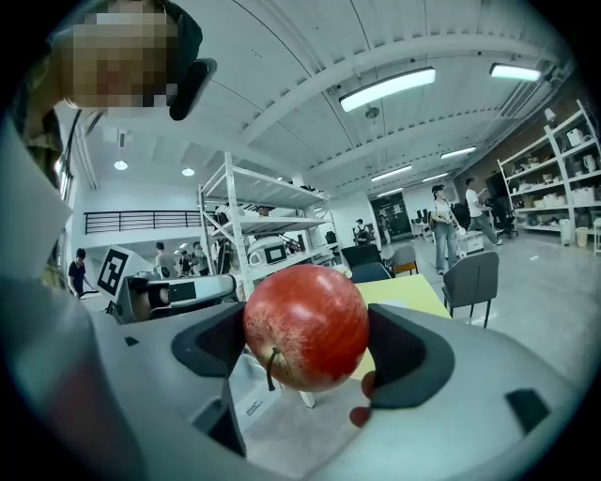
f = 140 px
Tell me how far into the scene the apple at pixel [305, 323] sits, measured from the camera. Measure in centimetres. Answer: 5.8 centimetres
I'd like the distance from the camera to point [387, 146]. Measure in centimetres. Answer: 254.2 centimetres
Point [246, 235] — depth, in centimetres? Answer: 170.1 centimetres
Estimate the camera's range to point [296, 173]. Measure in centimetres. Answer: 294.9 centimetres
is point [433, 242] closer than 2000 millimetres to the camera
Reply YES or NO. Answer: NO
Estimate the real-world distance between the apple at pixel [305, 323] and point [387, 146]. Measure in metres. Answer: 3.702 metres
